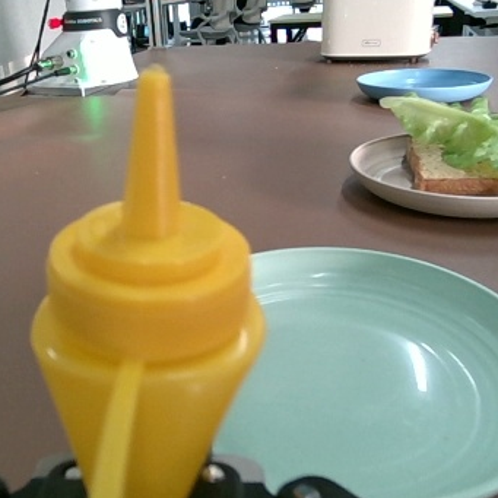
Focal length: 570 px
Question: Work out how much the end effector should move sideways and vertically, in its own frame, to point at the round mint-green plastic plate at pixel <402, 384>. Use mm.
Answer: Right: 109 mm, then down: 28 mm.

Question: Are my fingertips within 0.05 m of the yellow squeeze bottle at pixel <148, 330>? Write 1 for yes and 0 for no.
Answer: 0

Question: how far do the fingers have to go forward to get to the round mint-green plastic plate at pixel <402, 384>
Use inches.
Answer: About 4.1 in.

